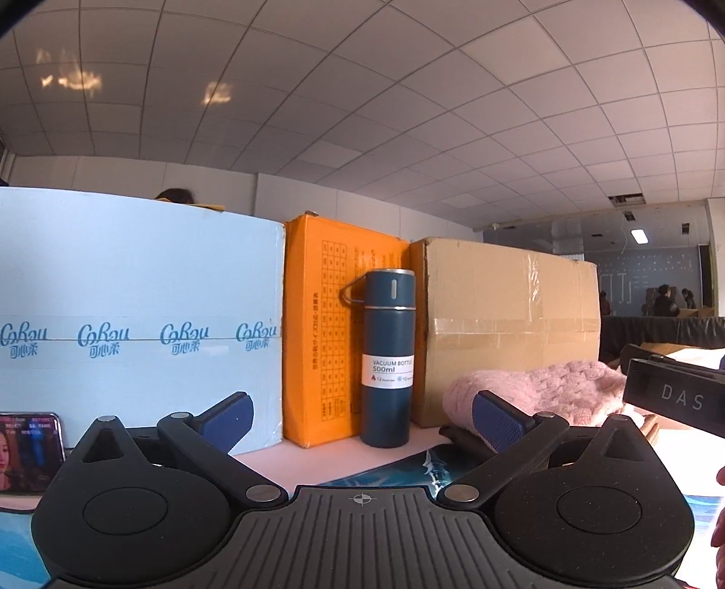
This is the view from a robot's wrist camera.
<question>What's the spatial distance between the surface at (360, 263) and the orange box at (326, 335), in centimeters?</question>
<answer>About 10.9 cm.</answer>
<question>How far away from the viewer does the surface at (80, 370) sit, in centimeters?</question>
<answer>That's 22.0 cm.</answer>
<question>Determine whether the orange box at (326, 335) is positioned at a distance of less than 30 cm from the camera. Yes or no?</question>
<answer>no</answer>
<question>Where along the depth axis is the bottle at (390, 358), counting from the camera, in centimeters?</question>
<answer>Depth: 39.5 cm.</answer>
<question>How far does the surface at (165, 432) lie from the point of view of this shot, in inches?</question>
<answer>Roughly 3.2 in.</answer>
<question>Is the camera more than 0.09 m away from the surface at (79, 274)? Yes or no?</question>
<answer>yes</answer>
